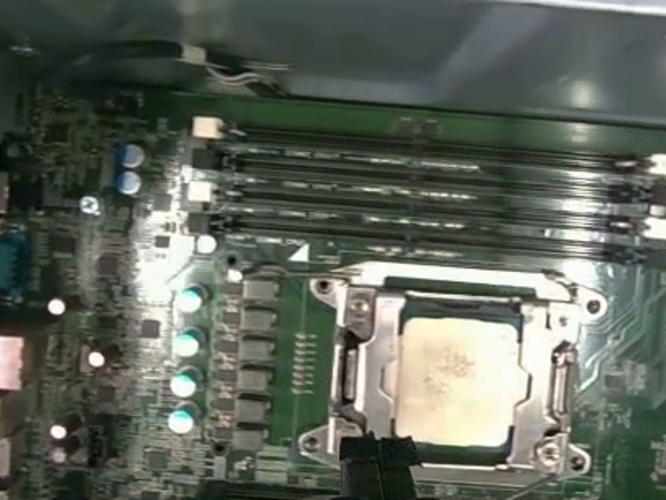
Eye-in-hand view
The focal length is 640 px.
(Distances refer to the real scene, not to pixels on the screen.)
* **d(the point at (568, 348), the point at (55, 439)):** 180 mm
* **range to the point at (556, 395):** 223 mm
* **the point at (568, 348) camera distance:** 222 mm
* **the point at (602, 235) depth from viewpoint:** 221 mm
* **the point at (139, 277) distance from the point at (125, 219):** 21 mm
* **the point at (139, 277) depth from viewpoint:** 225 mm
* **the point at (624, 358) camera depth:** 228 mm
